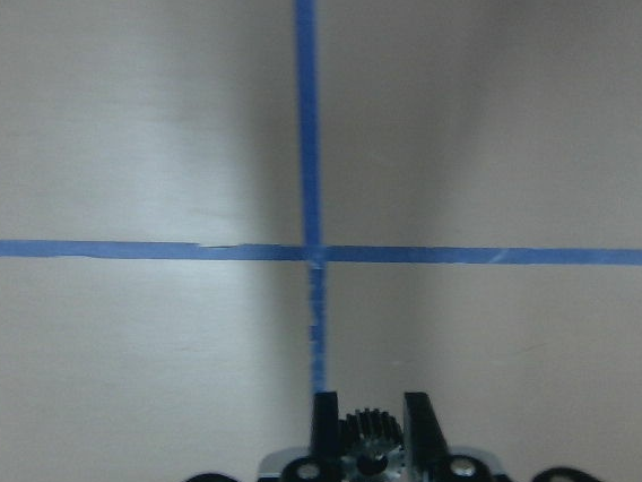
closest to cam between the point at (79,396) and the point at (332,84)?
The point at (332,84), it seems.
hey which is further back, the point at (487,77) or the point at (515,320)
The point at (515,320) is the farther one.
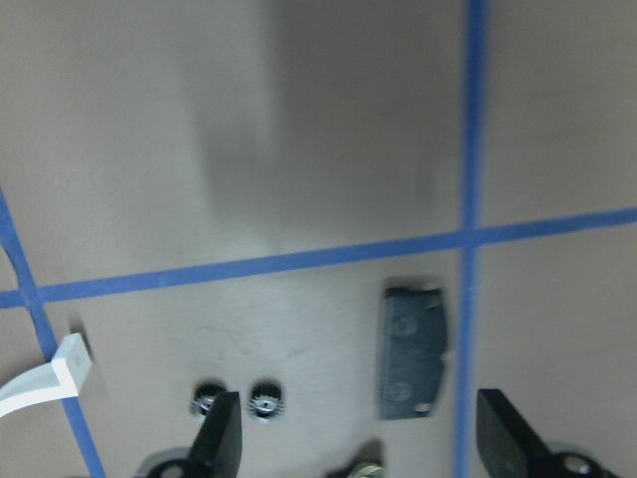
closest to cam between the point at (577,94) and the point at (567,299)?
The point at (577,94), it seems.
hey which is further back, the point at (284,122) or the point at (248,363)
The point at (248,363) is the farther one.
